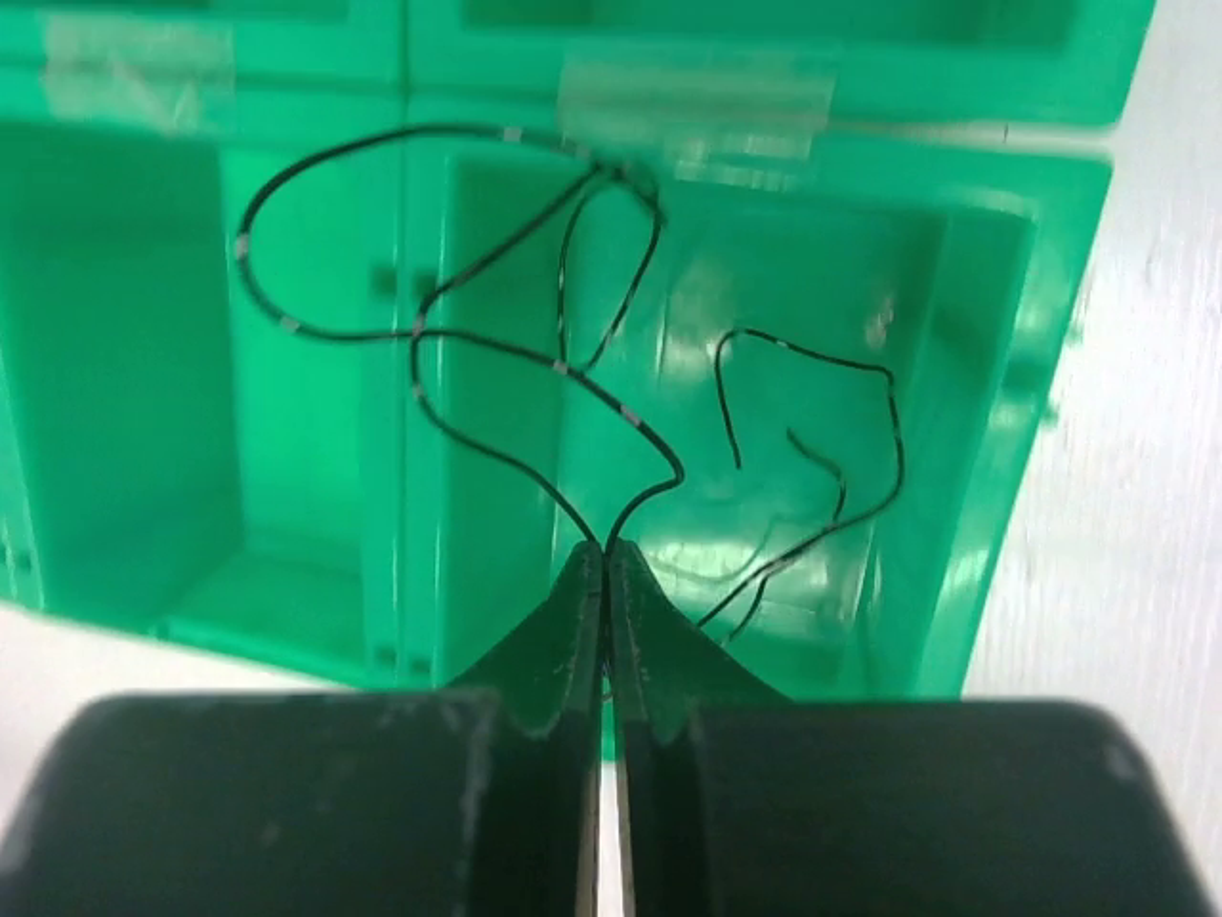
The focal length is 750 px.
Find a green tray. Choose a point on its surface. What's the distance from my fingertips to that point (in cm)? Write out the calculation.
Where the fingertips would meet: pixel (606, 556), depth ≈ 14.9 cm
Green tray: pixel (1041, 62), depth ≈ 11.1 cm
Ahead = object depth − fingertip depth = 11.1 − 14.9 = -3.8 cm
Right of the fingertips ≈ 6.6 cm
Down from the fingertips ≈ -7.9 cm
Distance = √(ahead² + right² + down²) = √((-3.8)² + 6.6² + (-7.9)²) = 11.0 cm
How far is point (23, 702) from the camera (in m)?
0.35
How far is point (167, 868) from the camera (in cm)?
2.9
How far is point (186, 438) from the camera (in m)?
0.24
